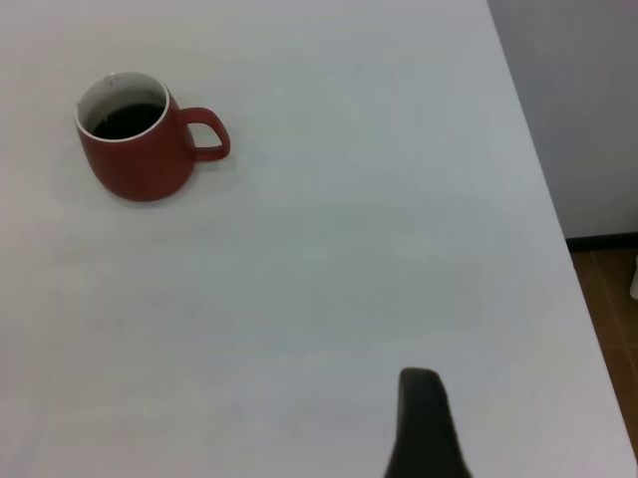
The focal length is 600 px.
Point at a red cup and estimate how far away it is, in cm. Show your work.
Location: (145, 166)
Edges: (107, 76), (183, 183)
Apparent size = √((183 − 107)² + (183 − 76)²) = 131 px
Real size ≈ 11.2 cm
Distance = focal length × real size / apparent size = 600 × 11.2 / 131 = 51.3 cm
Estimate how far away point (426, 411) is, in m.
0.105
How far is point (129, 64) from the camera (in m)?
0.653
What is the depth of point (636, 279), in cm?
148.0
